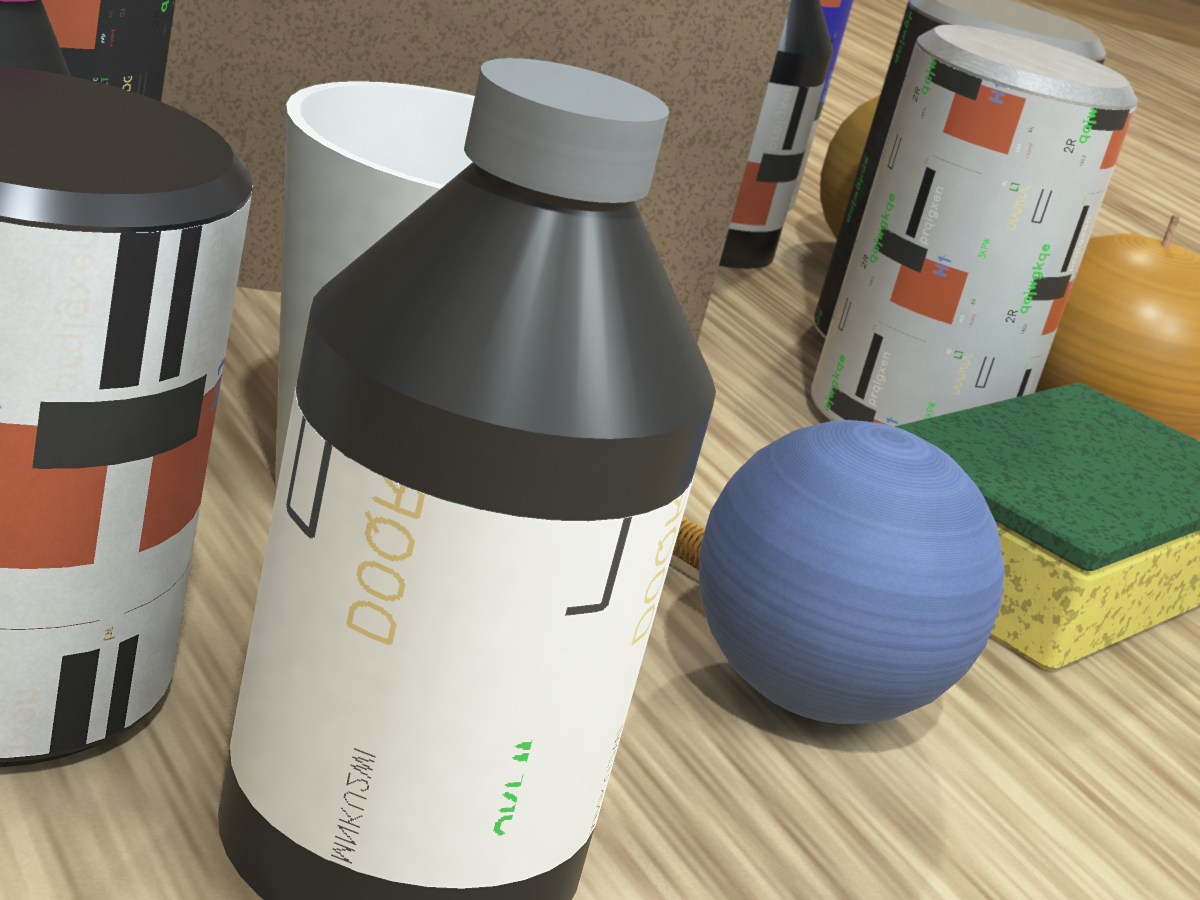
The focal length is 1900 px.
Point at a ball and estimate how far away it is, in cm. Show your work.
Position in the image: (851, 572)
Endpoints: (743, 464), (958, 679)
Apparent span = √((958 - 743)² + (679 - 464)²) = 304 px
Actual span ≈ 6.5 cm
Distance = focal length × actual span / apparent span = 1900 × 6.5 / 304 = 40.6 cm
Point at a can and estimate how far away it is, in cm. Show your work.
Position in the image: (971, 227)
Endpoints: (865, 211), (1075, 274)
Apparent span = √((1075 - 865)² + (274 - 211)²) = 219 px
Actual span ≈ 6.4 cm
Distance = focal length × actual span / apparent span = 1900 × 6.4 / 219 = 55.5 cm
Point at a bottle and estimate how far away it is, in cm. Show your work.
Position in the image: (472, 520)
Endpoints: (283, 456), (677, 532)
Apparent span = √((677 - 283)² + (532 - 456)²) = 401 px
Actual span ≈ 6.5 cm
Distance = focal length × actual span / apparent span = 1900 × 6.5 / 401 = 30.8 cm
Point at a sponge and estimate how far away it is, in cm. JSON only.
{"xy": [1080, 516], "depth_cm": 47.5}
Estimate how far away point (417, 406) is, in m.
0.284
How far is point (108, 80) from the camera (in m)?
0.444
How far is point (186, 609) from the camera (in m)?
0.406
